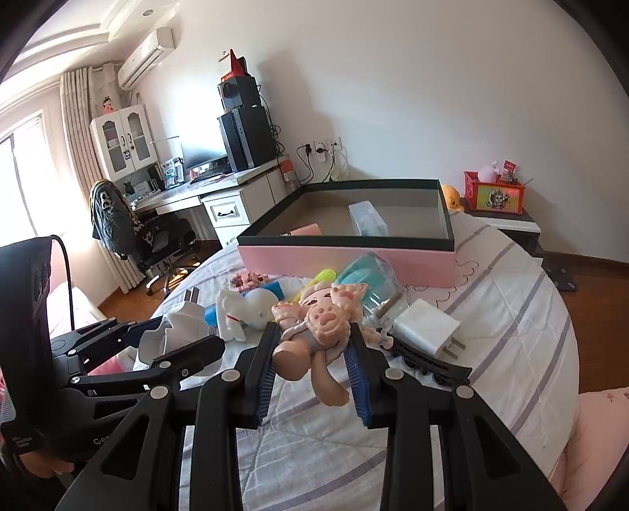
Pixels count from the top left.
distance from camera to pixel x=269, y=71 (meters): 1.2
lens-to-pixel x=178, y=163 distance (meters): 1.8
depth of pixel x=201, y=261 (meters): 2.1
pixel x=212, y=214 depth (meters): 1.3
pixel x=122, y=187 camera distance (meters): 1.7
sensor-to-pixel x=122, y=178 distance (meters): 1.7
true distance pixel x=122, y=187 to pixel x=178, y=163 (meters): 0.6
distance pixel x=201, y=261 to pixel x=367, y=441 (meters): 2.2
